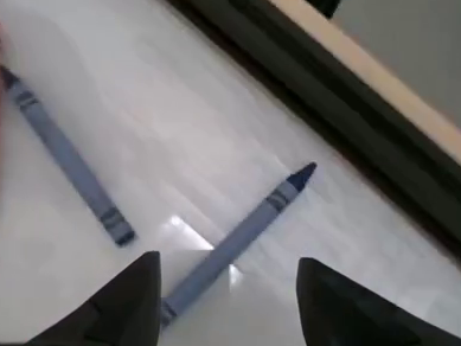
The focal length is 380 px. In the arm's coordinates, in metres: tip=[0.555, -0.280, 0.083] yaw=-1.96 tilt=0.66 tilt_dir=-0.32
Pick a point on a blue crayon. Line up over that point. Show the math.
Blue crayon: at (234, 245)
Going straight down, the gripper lands at: (222, 291)
Offset right in the picture ≈ 0.004 m
Offset up in the picture ≈ 0.018 m
Picture right, in the arm's axes = (cos(yaw), sin(yaw)) = (cos(-1.96), sin(-1.96)) = (-0.379, -0.925)
Picture up, in the arm's axes = (-sin(yaw), cos(yaw)) = (0.925, -0.379)
Move = offset right × picture right + offset up × picture up = 0.004 × (-0.379, -0.925) + 0.018 × (0.925, -0.379) = (0.015, -0.011) m
Target = tip + move = (0.555, -0.280) + (0.015, -0.011) = (0.570, -0.291) m
Distance to move = √(0.015² + (-0.011)²) = 0.019 m
Lined up already (within 0.02 m)? 0.019 < 0.02, so yes
